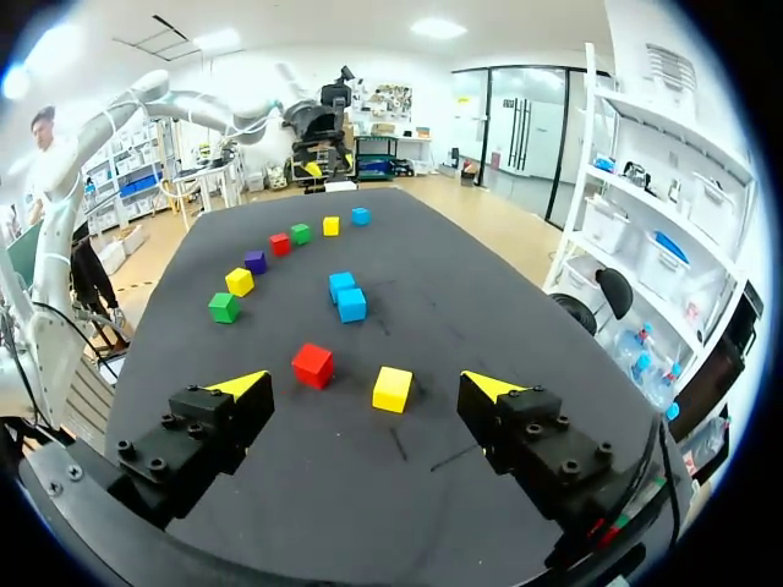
the red cube at pixel (313, 366) how wide My estimate is 4.2 centimetres.
How far would I have to move to get from the blue cube at pixel (351, 305) to the red cube at pixel (313, 366) in a straight line? Around 10.0 centimetres.
distance from camera to the blue cube at pixel (351, 305)? It's roughly 31.2 centimetres from the lens.
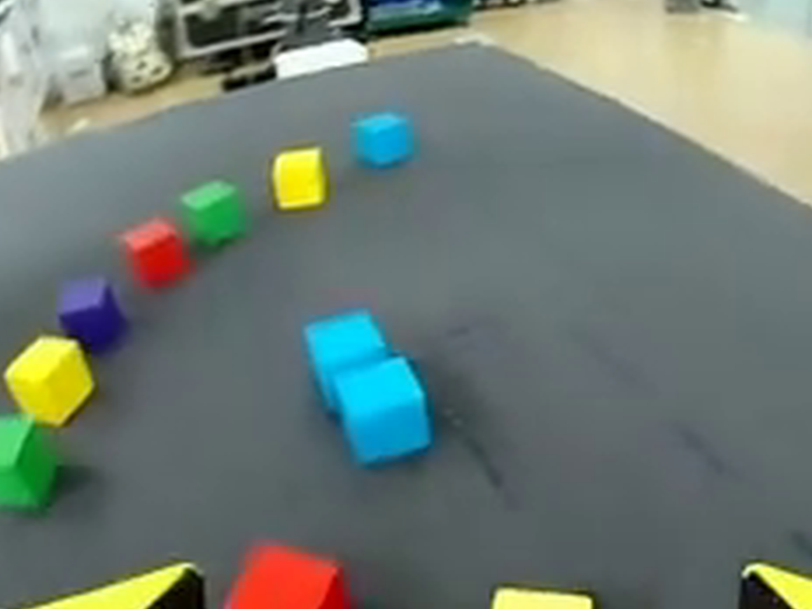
How far would I have to move to get from the small yellow cube at pixel (302, 169) to the purple cube at pixel (92, 316) in a straight line? Around 18.8 centimetres.
distance from camera to the blue cube at pixel (379, 397)? It's roughly 29.6 centimetres from the lens.
